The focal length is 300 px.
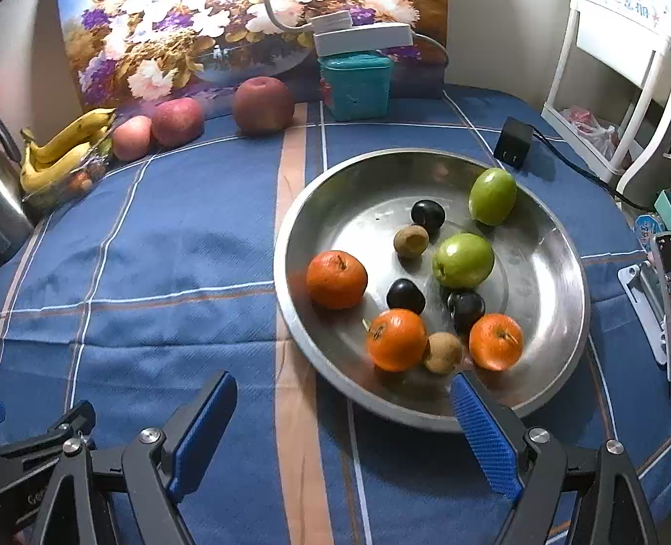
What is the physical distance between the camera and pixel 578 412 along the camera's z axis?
14.6 centimetres

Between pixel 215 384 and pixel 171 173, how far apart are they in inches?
12.37

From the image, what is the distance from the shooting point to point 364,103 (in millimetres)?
331

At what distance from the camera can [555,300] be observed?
0.615 feet

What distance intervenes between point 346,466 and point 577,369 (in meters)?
0.185

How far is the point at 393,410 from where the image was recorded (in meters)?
0.137

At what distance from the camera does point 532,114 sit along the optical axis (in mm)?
396

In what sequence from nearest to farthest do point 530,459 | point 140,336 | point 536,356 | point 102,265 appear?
point 530,459
point 536,356
point 140,336
point 102,265

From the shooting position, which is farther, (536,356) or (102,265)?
(102,265)

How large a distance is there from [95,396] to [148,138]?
13.64 inches

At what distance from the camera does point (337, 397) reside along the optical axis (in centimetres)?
17.2

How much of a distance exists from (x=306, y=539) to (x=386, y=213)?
253 millimetres

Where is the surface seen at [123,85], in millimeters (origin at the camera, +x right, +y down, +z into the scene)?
(-333, -302, 315)

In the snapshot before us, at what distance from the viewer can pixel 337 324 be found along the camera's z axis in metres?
0.197

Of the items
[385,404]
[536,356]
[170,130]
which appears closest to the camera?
[385,404]

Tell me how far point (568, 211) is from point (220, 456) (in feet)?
1.297

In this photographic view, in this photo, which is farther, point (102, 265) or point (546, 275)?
point (102, 265)

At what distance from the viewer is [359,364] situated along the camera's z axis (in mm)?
178

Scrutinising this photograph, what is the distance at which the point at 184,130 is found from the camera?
0.334 m

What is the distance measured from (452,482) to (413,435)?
1.60 inches

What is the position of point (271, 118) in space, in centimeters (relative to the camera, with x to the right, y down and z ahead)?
(-7.6, -18.3, 31.7)

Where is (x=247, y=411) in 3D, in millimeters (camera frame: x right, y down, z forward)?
(-56, 87, 168)

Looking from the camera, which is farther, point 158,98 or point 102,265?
point 158,98
